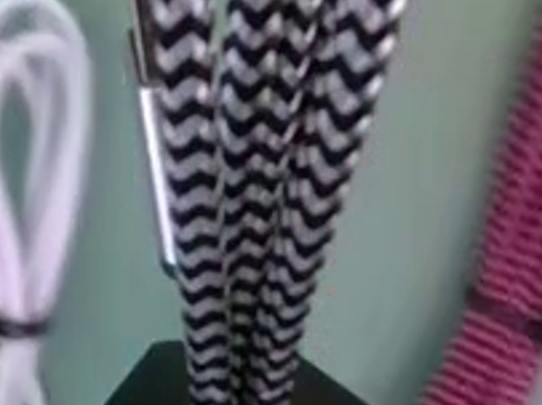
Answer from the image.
camera-to-spot at 46,342 distance - 16.0 cm.
the spot at 308,17 depth estimate - 6.5 cm.
more remote of the spot at 287,393 and the spot at 105,331 - The spot at 105,331.
